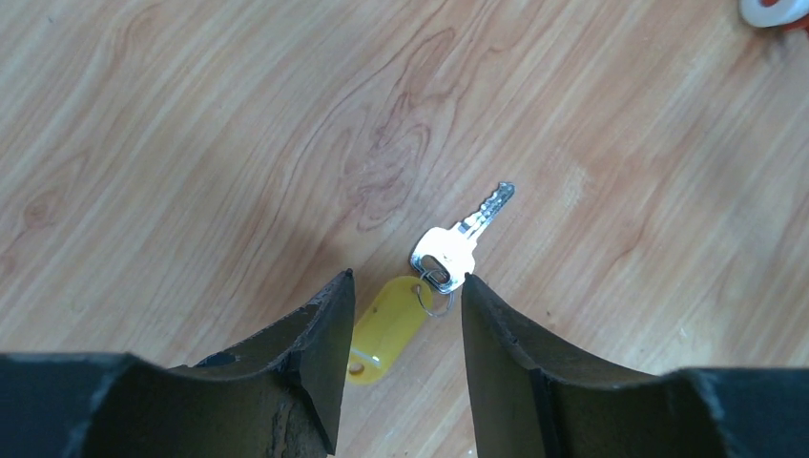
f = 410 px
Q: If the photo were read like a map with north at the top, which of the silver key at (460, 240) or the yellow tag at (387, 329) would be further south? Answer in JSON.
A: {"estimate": "the yellow tag"}
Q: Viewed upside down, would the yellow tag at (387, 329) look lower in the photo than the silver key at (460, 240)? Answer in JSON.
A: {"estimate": "no"}
